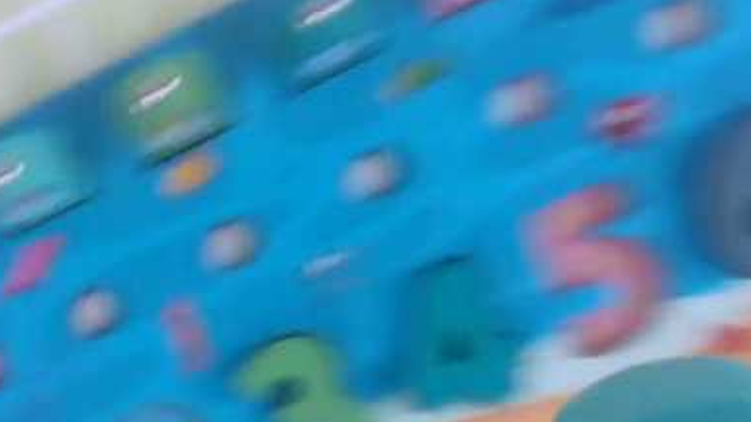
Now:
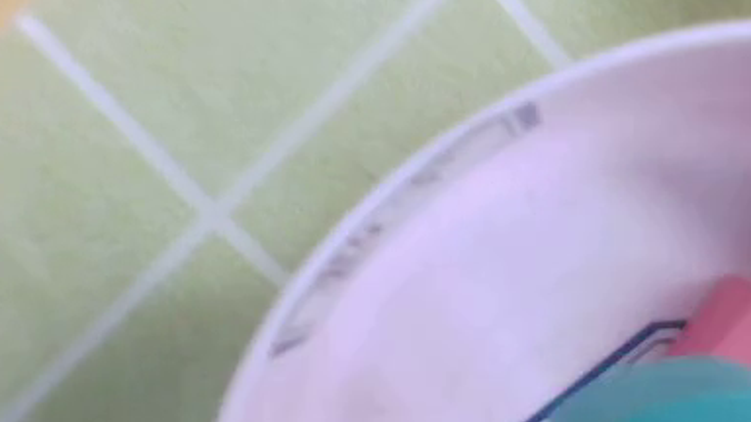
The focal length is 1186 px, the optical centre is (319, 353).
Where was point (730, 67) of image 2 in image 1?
out of view
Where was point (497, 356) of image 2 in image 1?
out of view
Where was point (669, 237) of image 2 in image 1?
out of view
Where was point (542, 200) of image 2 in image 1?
out of view
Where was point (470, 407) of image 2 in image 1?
out of view
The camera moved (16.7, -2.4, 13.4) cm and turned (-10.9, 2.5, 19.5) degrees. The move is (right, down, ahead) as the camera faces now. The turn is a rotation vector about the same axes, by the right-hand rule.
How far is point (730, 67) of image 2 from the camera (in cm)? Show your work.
Same point in image 1: out of view, so can't triangulate
Depth by eye ≈ 12.8 cm
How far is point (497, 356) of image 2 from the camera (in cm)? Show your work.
Same point in image 1: out of view, so can't triangulate
Depth by eye ≈ 17.0 cm
